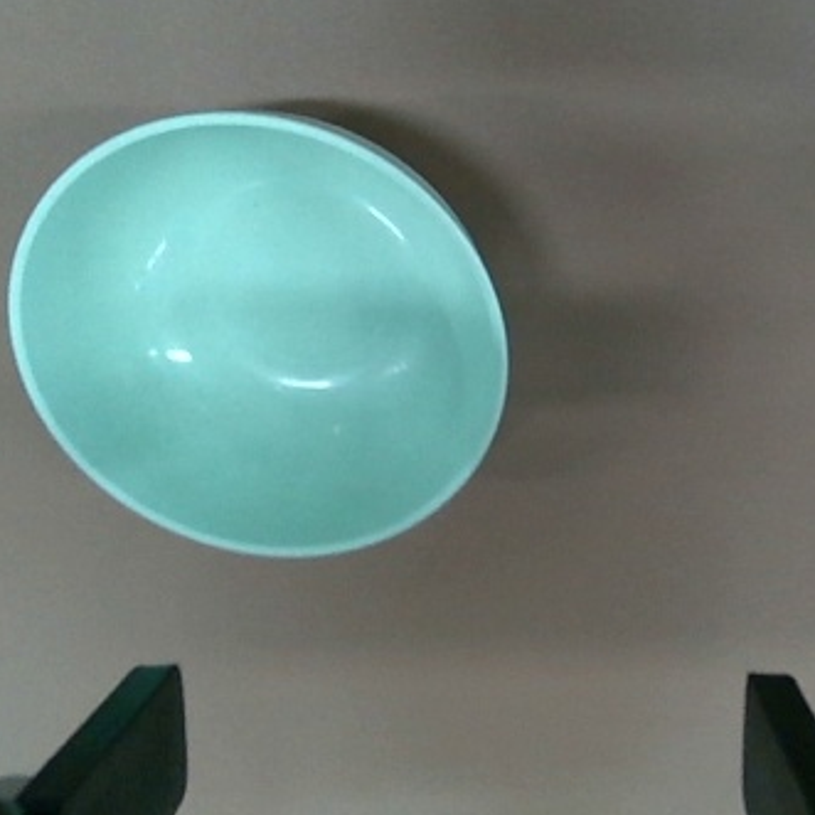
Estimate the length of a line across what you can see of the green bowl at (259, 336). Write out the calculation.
Real size ≈ 13.7 cm
Edge pixels: (11, 334), (503, 334)
Size in pixels = 503 - 11 = 492 px
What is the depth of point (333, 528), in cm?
29.6
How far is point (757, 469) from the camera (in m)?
0.336
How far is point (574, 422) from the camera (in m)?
0.329
